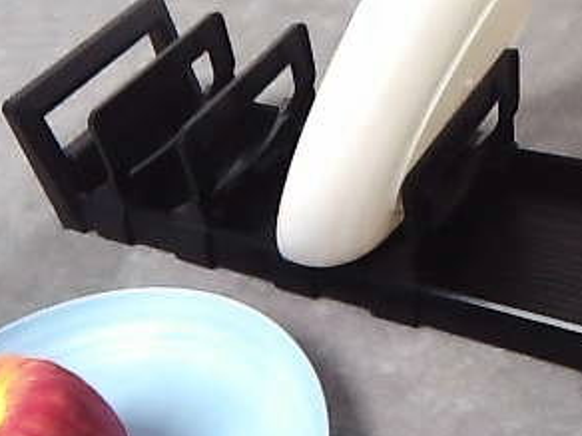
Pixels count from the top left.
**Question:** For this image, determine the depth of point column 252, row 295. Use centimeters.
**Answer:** 43.4 cm

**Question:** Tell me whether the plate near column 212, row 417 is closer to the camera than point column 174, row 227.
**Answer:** Yep

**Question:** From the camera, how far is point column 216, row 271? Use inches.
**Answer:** 17.9 in

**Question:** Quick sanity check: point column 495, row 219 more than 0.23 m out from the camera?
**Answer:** Yep

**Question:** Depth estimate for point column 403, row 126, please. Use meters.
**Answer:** 0.304 m

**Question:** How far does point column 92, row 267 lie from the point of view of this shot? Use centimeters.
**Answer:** 47.8 cm

